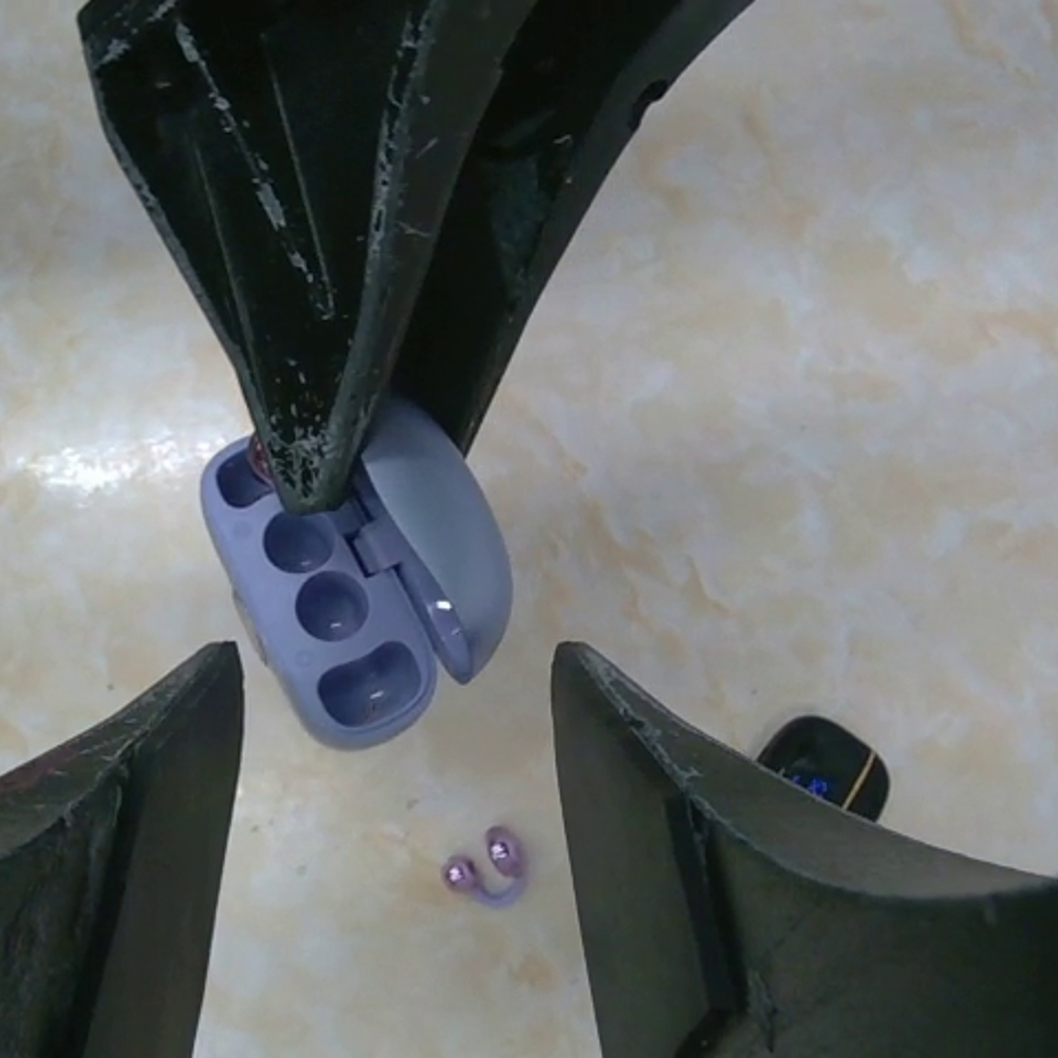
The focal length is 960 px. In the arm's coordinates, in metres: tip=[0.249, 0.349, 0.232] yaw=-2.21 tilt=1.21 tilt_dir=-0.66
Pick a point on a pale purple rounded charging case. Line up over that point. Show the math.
Pale purple rounded charging case: pixel (373, 583)
Going straight down, the gripper lands at: (392, 690)
Gap right in the image ~ -0.004 m
Gap up in the image ~ 0.018 m
Image right, in the arm's axes = (cos(yaw), sin(yaw)) = (cos(-2.21), sin(-2.21)) = (-0.597, -0.803)
Image up, in the arm's axes = (-sin(yaw), cos(yaw)) = (0.803, -0.597)
Move = gap right * image right + gap up * image up = -0.004 * (-0.597, -0.803) + 0.018 * (0.803, -0.597) = (0.017, -0.008) m
New position = tip + move = (0.249, 0.349) + (0.017, -0.008) = (0.266, 0.341) m
Length of the move = sqrt(0.017**2 + (-0.008)**2) = 0.019 m
Lined up already (within 0.02 m)? 0.019 < 0.02, so yes
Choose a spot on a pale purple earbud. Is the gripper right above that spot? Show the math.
Pale purple earbud: pixel (503, 847)
Going straight down, the gripper lands at: (392, 690)
Gap right in the image ~ 0.050 m
Gap up in the image ~ -0.022 m
Image right, in the arm's axes = (cos(yaw), sin(yaw)) = (cos(-2.21), sin(-2.21)) = (-0.597, -0.803)
Image up, in the arm's axes = (-sin(yaw), cos(yaw)) = (0.803, -0.597)
Move = gap right * image right + gap up * image up = 0.050 * (-0.597, -0.803) + (-0.022) * (0.803, -0.597) = (-0.048, -0.027) m
New position = tip + move = (0.249, 0.349) + (-0.048, -0.027) = (0.201, 0.322) m
Length of the move = sqrt((-0.048)**2 + (-0.027)**2) = 0.055 m
Lined up (within 0.02 m)? 0.055 >= 0.02, so no
